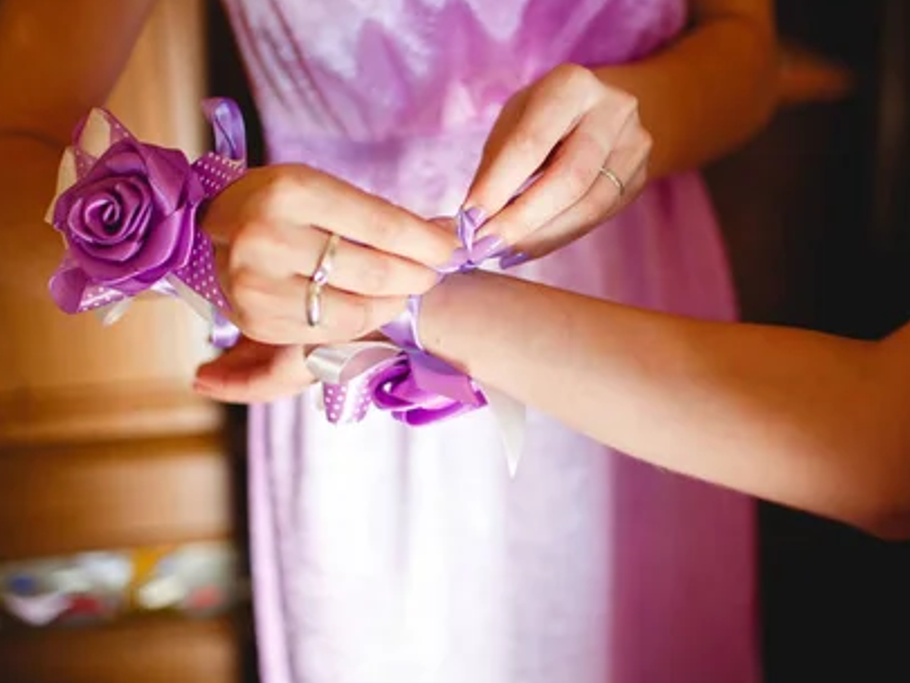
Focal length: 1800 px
Measured in 3D, the distance from the surface at [522, 504] to the purple rose corsage located at [142, 216] is thirty centimetres.
The segment joining the surface at [562, 32] and the surface at [95, 61] has a length of twenty-six centimetres.
The picture puts the surface at [522, 504] at a depth of one hundred one centimetres.
Between the purple rose corsage located at [142, 216] and the surface at [95, 61], the more distant from the lens is the surface at [95, 61].
Looking at the surface at [517, 216] and the surface at [562, 32], the camera sits closer to the surface at [517, 216].
